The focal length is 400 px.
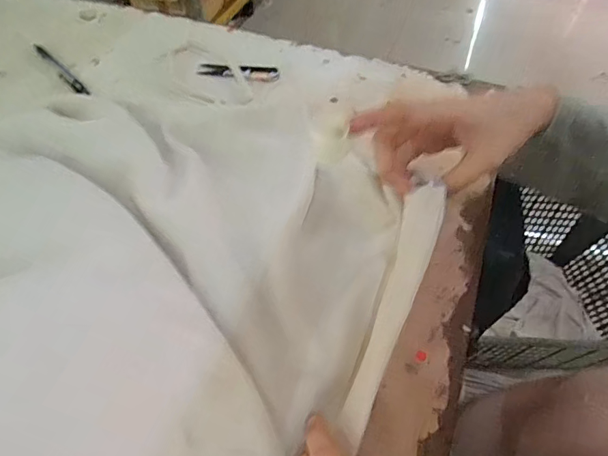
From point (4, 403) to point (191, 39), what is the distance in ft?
1.54

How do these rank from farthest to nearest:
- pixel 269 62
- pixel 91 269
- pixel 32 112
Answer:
pixel 269 62, pixel 32 112, pixel 91 269

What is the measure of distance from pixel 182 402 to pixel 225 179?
20.6 centimetres

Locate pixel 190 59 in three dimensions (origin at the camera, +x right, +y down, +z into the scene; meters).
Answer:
(-0.147, -0.218, 0.521)

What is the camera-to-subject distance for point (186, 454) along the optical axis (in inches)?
10.06

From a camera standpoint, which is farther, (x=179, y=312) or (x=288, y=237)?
(x=288, y=237)

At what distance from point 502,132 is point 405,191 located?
0.08m

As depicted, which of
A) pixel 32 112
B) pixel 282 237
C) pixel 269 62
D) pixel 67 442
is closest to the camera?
pixel 67 442

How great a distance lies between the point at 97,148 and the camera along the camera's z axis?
0.40m

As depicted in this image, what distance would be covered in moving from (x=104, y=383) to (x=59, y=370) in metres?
0.03

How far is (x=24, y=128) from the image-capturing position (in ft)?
1.34

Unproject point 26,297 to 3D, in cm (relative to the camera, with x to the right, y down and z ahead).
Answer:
(-20.0, 5.0, 29.0)

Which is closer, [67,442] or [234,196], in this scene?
[67,442]

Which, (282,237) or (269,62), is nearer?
(282,237)

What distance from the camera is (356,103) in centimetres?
47.5

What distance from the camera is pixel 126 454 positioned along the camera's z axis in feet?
0.82

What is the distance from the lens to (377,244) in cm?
34.4

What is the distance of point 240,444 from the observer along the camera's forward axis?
26.1cm

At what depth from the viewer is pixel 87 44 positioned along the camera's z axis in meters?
0.54

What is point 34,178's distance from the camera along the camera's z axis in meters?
0.36

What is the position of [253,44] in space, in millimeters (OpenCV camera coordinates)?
(-66, -241, 529)

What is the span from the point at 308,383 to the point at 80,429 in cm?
15.0

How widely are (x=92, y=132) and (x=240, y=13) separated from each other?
5.670 ft
